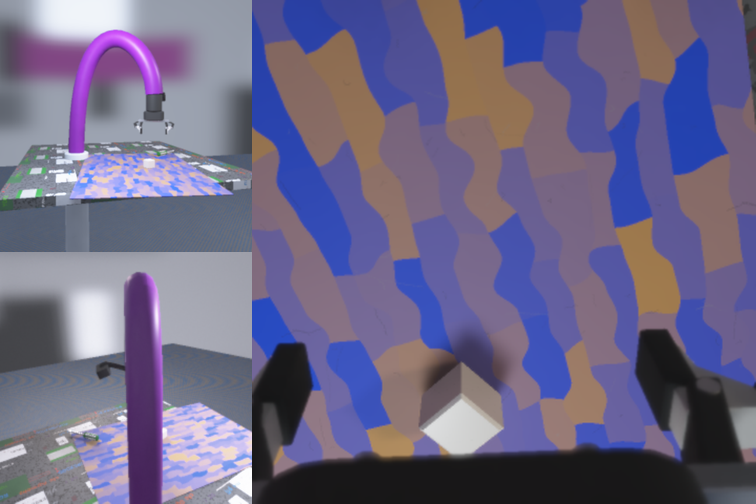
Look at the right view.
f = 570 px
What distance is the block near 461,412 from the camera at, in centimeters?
23.5
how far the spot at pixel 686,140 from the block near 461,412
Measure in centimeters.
14.1
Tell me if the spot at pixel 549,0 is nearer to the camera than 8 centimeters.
No.
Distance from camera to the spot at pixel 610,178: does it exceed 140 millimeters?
Yes.
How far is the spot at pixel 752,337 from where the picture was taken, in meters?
0.261
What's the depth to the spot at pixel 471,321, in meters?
0.248
